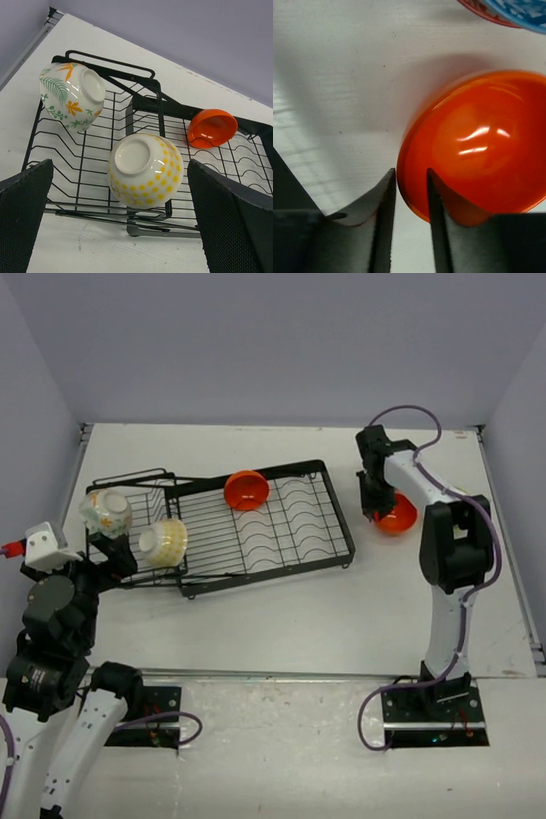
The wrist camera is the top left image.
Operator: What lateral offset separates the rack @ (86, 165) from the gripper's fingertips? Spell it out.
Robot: Seventy-five millimetres to the left
